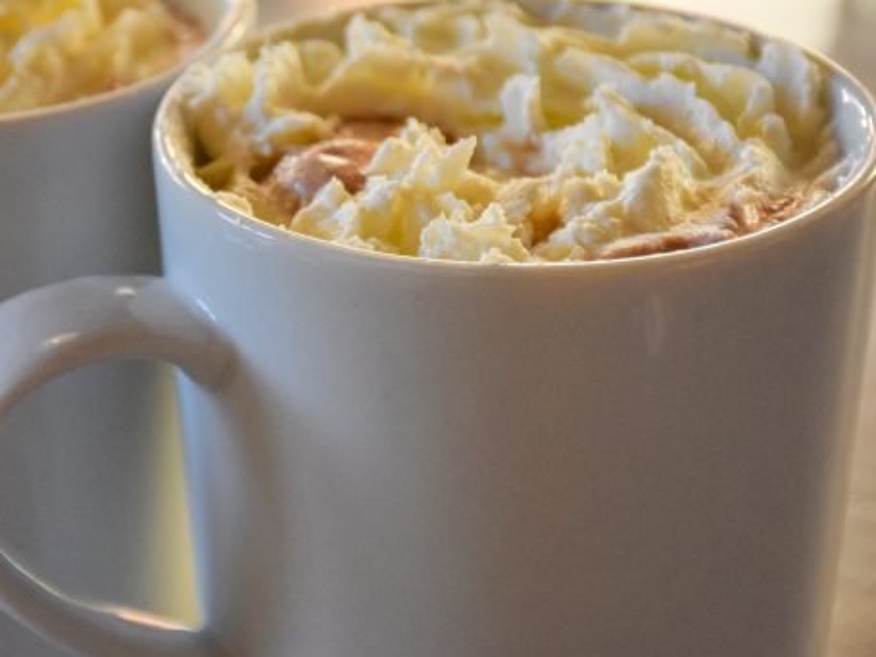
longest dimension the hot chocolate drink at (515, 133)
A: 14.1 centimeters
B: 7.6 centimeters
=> B
